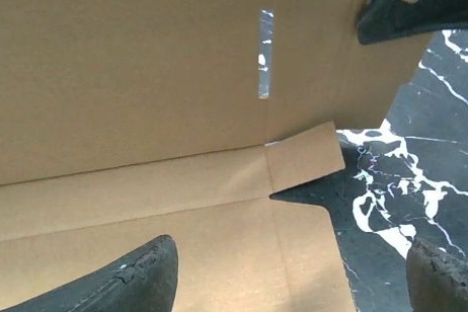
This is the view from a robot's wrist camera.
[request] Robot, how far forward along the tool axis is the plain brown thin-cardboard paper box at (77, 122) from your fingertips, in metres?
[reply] Close to 0.055 m.
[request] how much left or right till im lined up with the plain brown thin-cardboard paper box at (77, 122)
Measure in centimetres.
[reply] My estimate is 8.8 cm left.
